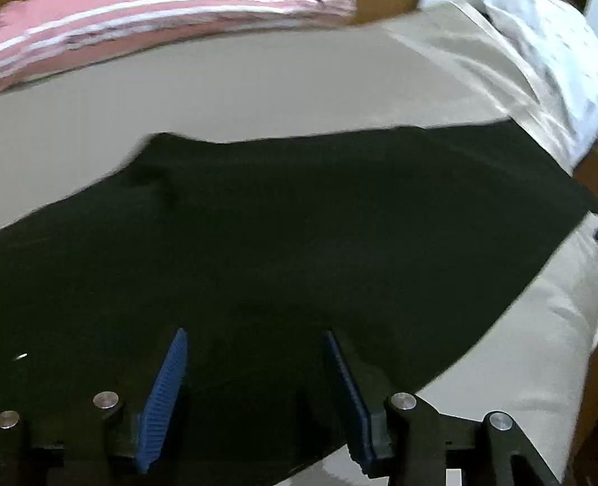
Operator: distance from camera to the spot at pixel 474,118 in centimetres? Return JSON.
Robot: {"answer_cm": 43.6}
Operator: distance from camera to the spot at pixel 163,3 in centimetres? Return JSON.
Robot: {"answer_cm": 35.1}
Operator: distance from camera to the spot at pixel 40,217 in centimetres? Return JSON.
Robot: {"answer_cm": 17.9}
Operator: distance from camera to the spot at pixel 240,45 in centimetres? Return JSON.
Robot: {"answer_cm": 42.6}
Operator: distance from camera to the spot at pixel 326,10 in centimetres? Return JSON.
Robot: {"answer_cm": 49.9}
